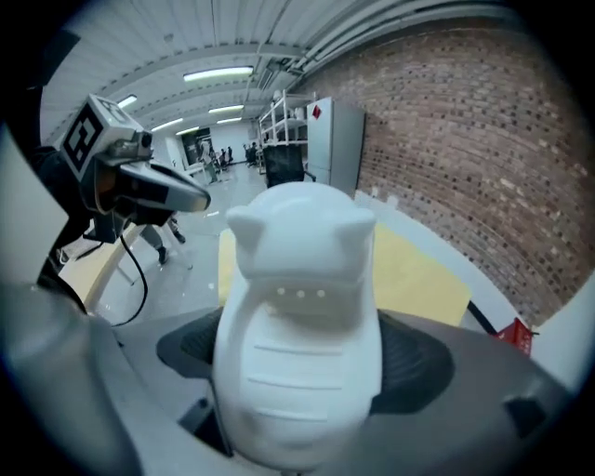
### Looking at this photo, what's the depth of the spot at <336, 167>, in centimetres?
153.5 centimetres

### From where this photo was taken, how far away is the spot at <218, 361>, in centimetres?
7.4 centimetres

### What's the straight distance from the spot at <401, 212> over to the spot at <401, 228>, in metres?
0.188 metres

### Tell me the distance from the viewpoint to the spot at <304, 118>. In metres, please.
2.064 metres

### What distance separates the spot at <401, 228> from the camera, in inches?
56.6 inches

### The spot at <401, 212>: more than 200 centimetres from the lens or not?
No

